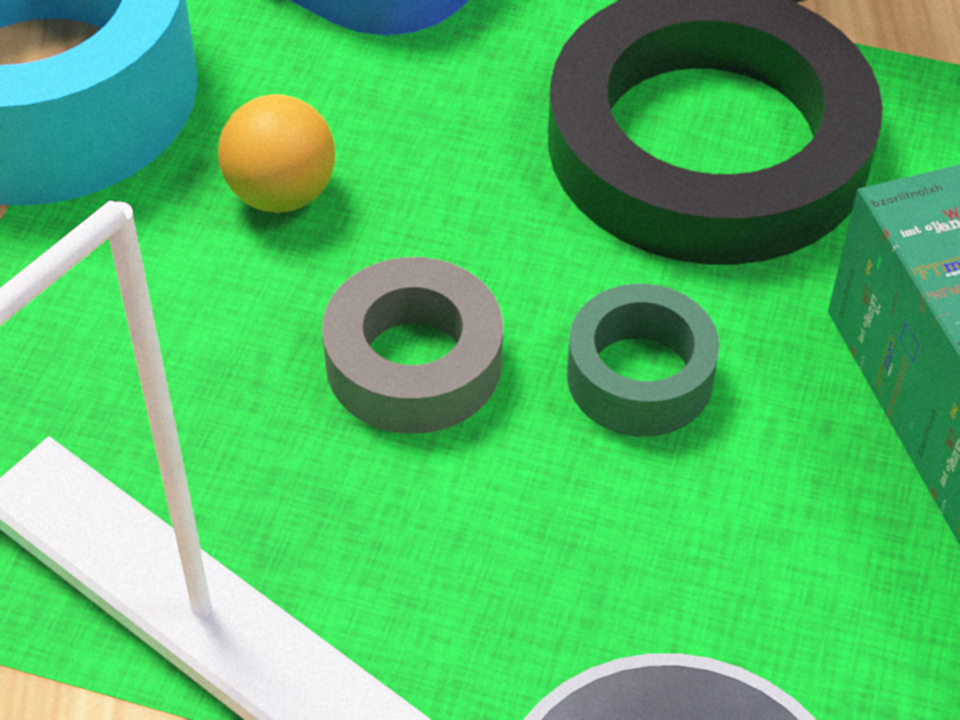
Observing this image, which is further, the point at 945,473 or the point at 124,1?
the point at 124,1

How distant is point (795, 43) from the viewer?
2.217 ft

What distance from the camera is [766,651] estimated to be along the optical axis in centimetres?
55.3

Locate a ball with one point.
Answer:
(277, 153)

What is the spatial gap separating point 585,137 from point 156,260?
15.2 centimetres

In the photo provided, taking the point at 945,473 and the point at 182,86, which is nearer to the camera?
the point at 945,473

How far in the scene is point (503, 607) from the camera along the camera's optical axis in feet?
1.840

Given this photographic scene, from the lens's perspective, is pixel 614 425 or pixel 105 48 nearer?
pixel 614 425

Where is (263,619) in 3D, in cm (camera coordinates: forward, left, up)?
(54.4, 6.2, -7.5)

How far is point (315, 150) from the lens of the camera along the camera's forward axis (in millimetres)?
632

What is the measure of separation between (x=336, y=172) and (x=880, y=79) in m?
0.205

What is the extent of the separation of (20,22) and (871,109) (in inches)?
12.52

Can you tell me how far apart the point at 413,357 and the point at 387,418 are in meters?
0.031

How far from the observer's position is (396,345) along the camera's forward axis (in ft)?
2.037

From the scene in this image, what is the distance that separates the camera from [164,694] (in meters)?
0.542

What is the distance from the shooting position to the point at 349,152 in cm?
67.4

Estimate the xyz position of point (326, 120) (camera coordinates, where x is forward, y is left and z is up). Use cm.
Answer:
(68.4, 5.6, 8.7)

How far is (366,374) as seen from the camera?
1.934 feet
